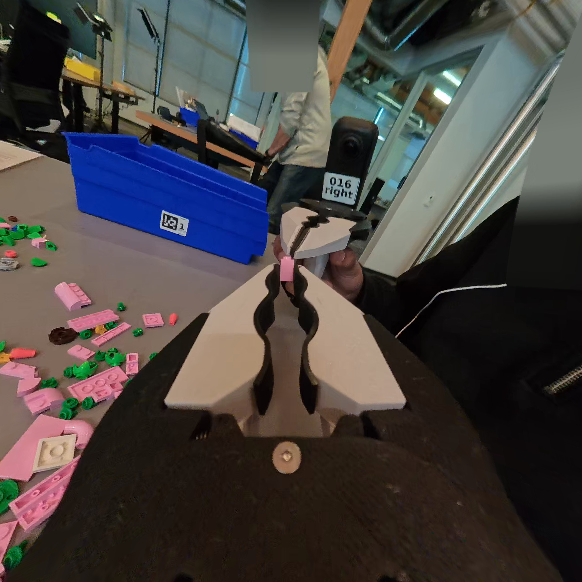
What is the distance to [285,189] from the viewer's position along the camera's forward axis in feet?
5.749

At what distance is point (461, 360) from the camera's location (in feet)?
0.816

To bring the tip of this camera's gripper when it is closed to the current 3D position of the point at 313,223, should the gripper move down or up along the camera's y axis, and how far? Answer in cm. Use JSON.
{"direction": "up", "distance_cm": 4.7}

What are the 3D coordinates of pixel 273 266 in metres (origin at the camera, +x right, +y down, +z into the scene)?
(-0.009, -0.013, 0.127)

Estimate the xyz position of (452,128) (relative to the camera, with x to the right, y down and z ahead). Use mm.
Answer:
(1643, -1652, 2480)

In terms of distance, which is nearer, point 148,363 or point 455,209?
point 148,363

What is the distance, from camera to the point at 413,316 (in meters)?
0.382

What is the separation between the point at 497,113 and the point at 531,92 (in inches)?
9.79

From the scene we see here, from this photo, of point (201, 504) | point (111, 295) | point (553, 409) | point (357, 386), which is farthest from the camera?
point (111, 295)

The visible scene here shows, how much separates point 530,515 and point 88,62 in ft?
21.833

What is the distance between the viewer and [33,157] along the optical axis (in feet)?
1.489

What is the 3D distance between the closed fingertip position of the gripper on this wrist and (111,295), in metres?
0.216

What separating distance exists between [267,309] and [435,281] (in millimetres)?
352

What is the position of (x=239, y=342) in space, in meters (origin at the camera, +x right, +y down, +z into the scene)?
(-0.017, 0.017, 0.082)

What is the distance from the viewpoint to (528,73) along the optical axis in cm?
227.5

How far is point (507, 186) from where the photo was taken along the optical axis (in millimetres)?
2391

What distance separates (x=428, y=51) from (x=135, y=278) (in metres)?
4.525

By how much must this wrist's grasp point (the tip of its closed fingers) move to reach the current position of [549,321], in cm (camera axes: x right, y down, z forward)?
(21.6, 4.0, 5.2)

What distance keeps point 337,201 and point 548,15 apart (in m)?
3.171

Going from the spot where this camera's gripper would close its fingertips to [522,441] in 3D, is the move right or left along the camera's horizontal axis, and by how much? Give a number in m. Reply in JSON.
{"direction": "right", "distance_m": 0.175}

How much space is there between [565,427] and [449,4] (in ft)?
14.379

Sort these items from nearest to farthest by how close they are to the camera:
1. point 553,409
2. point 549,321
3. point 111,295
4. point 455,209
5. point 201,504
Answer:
point 201,504
point 553,409
point 549,321
point 111,295
point 455,209

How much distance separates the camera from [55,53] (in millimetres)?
1487

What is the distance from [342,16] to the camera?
83.18 inches

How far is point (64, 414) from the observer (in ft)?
0.504

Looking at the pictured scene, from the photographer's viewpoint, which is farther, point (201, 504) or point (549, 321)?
point (549, 321)

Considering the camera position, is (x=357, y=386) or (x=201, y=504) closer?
(x=201, y=504)
